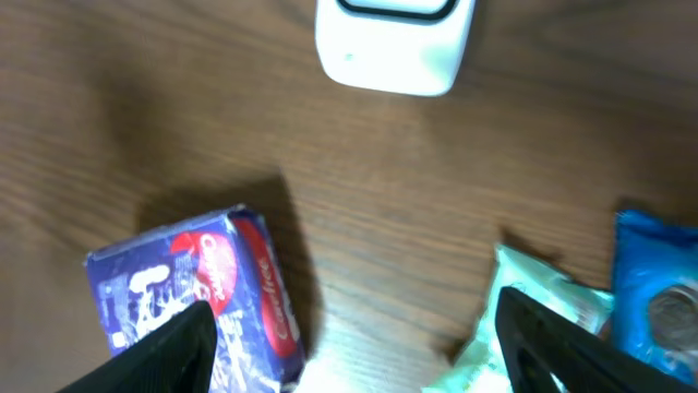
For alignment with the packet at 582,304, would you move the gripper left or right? Going by the photo, right.
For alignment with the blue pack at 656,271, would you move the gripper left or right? Going by the photo, right.
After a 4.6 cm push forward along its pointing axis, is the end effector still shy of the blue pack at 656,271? yes
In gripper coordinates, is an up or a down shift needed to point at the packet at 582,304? In the end effector's frame, the vertical direction toward the packet at 582,304 is down.
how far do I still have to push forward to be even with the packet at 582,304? Still 10.3 cm.
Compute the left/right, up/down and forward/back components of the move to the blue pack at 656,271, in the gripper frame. Go 18.7 cm to the right, 5.9 cm down and 10.3 cm forward.
